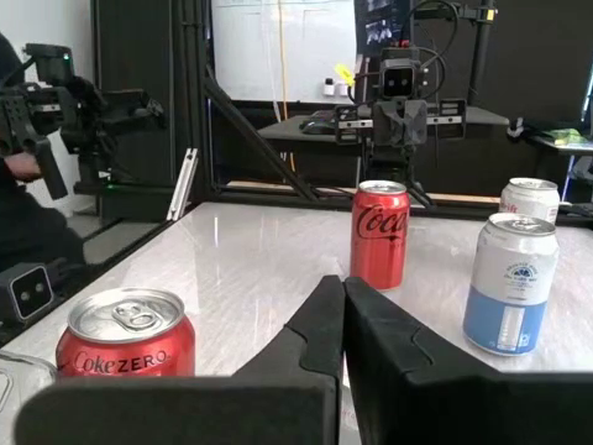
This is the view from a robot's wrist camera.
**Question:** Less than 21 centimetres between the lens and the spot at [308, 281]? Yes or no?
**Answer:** No

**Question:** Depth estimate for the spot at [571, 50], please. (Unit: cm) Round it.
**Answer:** 277

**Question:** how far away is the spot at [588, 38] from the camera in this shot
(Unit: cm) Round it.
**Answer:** 273

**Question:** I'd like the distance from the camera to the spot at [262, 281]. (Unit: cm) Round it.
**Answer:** 50

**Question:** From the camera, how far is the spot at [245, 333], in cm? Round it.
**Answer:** 40

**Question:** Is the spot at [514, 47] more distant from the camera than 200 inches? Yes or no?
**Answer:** No

